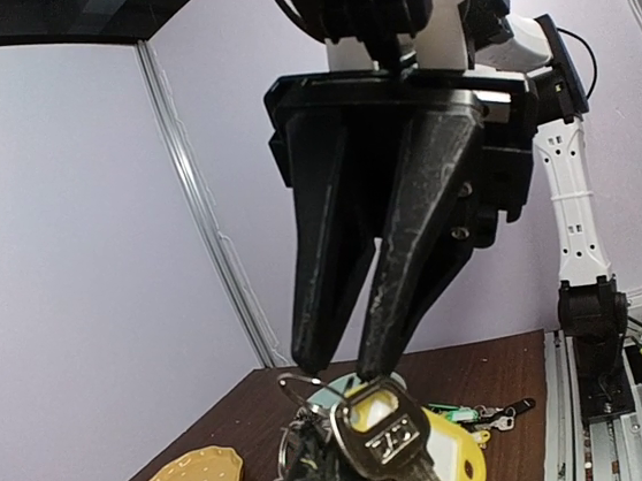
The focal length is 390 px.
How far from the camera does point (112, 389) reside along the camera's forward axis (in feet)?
2.10

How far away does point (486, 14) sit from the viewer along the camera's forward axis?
0.629 feet

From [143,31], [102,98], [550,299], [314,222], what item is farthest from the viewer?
[143,31]

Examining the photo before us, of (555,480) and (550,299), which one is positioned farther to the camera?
(550,299)

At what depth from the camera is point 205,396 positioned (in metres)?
0.81

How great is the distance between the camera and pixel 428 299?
12.4 cm

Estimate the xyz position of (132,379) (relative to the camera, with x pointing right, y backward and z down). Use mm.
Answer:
(-382, -686, 278)

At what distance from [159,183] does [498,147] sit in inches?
35.13

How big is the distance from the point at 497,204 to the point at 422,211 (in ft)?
0.19

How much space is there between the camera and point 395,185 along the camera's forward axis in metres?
0.10

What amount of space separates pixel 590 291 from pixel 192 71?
916 millimetres

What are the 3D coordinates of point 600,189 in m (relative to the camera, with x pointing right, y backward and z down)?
(0.462, -0.525, -0.089)

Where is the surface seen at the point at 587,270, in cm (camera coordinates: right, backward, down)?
(30.3, -36.8, 3.2)

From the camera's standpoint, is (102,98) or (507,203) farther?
(102,98)

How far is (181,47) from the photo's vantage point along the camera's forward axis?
0.84m

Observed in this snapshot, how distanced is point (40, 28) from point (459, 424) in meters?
3.19

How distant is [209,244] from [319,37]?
2.973 feet

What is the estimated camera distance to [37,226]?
0.61m

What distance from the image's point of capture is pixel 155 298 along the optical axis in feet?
2.60

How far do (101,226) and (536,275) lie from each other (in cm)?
84.9

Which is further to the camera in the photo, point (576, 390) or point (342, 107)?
point (576, 390)

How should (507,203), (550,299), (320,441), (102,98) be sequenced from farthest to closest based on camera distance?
(102,98), (550,299), (507,203), (320,441)

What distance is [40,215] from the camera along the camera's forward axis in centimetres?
61.6
